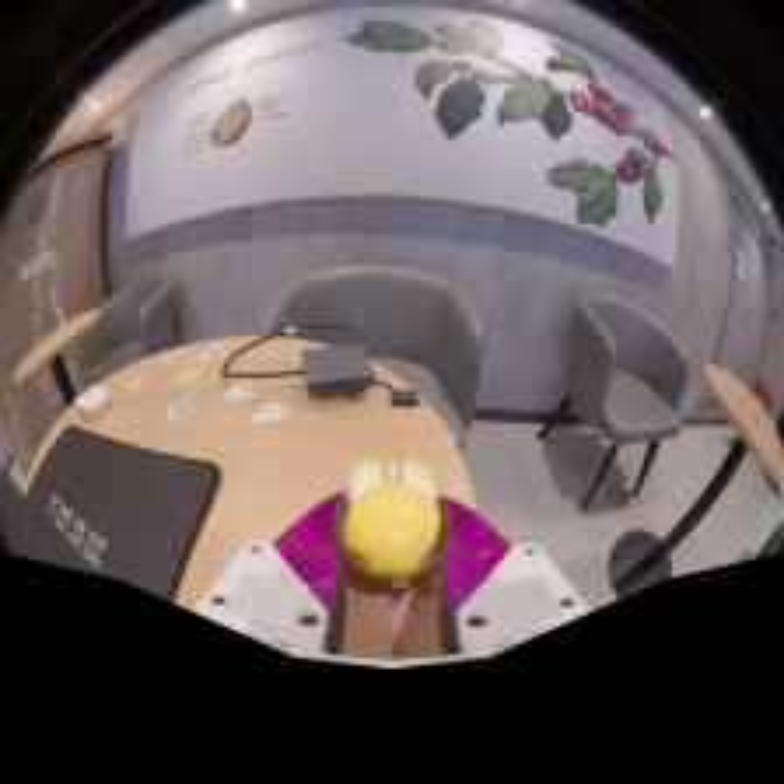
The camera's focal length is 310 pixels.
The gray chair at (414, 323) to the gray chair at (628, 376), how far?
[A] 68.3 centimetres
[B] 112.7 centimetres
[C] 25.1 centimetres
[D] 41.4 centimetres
B
